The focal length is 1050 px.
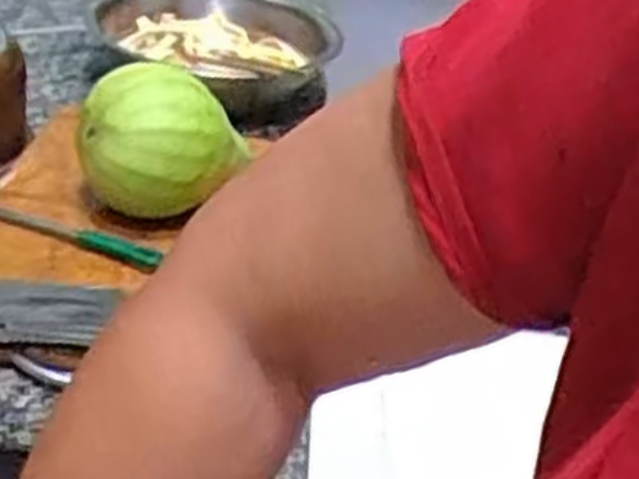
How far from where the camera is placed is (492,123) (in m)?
0.27

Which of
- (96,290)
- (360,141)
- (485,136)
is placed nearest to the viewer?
(485,136)

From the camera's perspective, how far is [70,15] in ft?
4.58

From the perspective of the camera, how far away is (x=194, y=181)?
2.761ft

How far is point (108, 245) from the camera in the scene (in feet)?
2.76

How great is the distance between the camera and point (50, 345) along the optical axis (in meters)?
0.72

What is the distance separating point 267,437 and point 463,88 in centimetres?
13.1

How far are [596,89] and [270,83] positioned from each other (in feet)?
2.71

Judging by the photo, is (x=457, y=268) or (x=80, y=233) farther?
(x=80, y=233)

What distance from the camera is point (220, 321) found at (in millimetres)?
325

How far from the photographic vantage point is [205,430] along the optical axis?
332 millimetres

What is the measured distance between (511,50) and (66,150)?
0.73m

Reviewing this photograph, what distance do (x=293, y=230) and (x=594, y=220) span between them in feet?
0.31

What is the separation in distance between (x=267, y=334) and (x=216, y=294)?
0.065ft

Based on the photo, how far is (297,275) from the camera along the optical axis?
0.32m

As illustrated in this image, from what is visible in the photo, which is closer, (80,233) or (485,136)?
(485,136)

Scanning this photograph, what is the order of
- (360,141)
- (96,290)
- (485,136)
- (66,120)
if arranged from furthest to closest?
(66,120) > (96,290) > (360,141) > (485,136)

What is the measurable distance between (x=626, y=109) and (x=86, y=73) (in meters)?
1.05

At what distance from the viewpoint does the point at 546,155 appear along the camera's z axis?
0.864 feet

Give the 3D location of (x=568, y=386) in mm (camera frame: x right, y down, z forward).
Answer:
(65, 38, 284)

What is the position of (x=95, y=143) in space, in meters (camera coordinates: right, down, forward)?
(-0.179, -0.077, 0.832)

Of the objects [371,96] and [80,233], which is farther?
[80,233]

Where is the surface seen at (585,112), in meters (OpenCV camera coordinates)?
(0.063, -0.030, 0.255)
